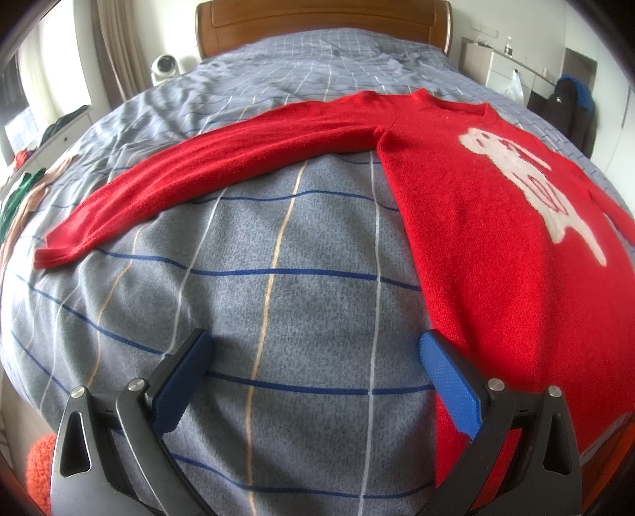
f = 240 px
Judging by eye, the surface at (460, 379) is 6.4 cm from the camera.
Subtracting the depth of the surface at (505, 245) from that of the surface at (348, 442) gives -3.6 cm.
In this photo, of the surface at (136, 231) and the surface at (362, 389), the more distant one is the surface at (136, 231).
